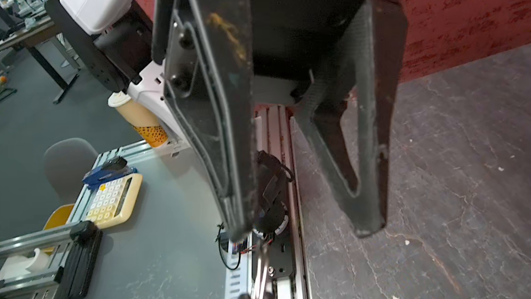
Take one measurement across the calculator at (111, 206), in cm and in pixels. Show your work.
Physical size ~ 11.9 cm
Endpoints: (104, 228), (121, 177)
Size in the image = sqrt((121 - 104)**2 + (228 - 177)**2) = 54 px
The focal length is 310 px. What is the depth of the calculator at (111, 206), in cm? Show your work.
Depth = focal length * physical size / size in the image = 310 * 11.9 / 54 = 68.3 cm
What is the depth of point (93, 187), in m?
0.827
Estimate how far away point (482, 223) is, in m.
0.436
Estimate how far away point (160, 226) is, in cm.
66.1
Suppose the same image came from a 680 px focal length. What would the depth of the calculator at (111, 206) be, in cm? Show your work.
Depth = focal length * physical size / size in the image = 680 * 11.9 / 54 = 149.9 cm
